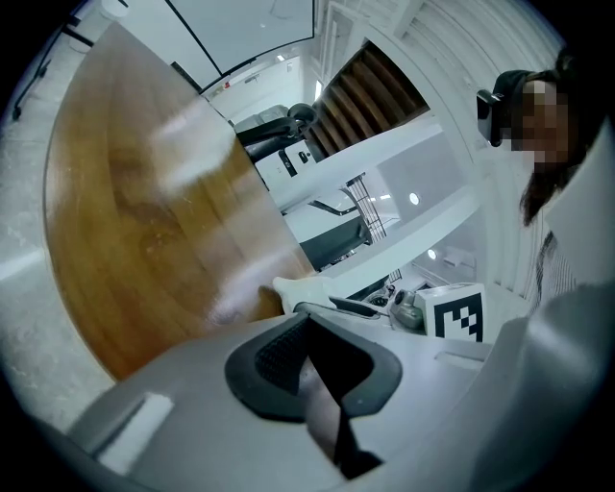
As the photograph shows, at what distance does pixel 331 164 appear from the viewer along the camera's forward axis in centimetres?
114.5

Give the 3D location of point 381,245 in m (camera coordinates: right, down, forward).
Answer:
(0.624, 0.008, 1.164)

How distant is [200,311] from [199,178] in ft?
0.577

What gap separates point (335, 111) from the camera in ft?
6.565

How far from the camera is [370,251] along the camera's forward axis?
1.176 meters

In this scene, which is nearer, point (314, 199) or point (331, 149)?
point (314, 199)

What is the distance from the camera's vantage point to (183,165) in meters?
0.136

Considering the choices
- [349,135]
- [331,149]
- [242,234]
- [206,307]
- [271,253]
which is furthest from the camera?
[331,149]

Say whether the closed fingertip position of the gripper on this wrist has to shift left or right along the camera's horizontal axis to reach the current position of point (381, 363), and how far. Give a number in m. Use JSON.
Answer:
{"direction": "right", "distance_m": 0.023}

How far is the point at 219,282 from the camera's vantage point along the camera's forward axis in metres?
0.125

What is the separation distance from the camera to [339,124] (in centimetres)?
206.7

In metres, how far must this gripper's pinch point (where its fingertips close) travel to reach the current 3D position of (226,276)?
0.099

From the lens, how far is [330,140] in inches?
98.12

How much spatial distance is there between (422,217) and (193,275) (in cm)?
157.6

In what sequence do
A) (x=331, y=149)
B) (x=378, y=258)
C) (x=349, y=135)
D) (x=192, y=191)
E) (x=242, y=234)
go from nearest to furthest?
(x=192, y=191) < (x=242, y=234) < (x=378, y=258) < (x=349, y=135) < (x=331, y=149)

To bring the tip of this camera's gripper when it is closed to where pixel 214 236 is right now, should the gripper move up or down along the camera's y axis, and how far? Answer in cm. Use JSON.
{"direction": "up", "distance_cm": 6.2}

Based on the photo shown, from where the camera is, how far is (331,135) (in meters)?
2.332

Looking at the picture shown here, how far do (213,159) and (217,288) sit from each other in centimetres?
25.5

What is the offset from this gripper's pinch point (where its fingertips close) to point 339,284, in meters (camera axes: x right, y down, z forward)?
(0.241, 0.264, 0.992)

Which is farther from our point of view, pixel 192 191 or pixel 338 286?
pixel 338 286

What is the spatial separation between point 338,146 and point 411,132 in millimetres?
1509

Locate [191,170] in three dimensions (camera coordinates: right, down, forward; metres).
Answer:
(-0.155, -0.099, 0.151)

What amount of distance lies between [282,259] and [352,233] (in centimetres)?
124.8

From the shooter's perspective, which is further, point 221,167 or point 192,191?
point 221,167

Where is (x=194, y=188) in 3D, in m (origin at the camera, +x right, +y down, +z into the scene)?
(-0.139, -0.069, 0.145)

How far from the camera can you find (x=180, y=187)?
0.120 meters

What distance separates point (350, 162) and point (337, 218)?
548 mm
